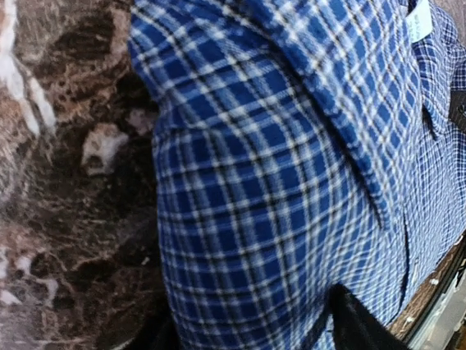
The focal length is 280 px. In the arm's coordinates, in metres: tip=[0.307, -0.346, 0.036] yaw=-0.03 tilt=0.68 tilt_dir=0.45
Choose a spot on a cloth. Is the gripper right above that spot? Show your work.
Cloth: pixel (310, 156)
Going straight down, the gripper lands at: (234, 280)
Offset right in the image: about -0.002 m
Offset up in the image: about 0.056 m
Image right, in the arm's axes = (cos(yaw), sin(yaw)) = (cos(-0.03), sin(-0.03)) = (1.000, -0.030)
Image up, in the arm's axes = (-sin(yaw), cos(yaw)) = (0.030, 1.000)
Move = offset right * image right + offset up * image up = -0.002 * (1.000, -0.030) + 0.056 * (0.030, 1.000) = (0.000, 0.056) m
Goal = tip + move = (0.307, -0.346) + (0.000, 0.056) = (0.307, -0.290) m
Length of the move = sqrt(0.000^2 + 0.056^2) = 0.056 m
Lined up (within 0.02 m)? 0.056 >= 0.02, so no
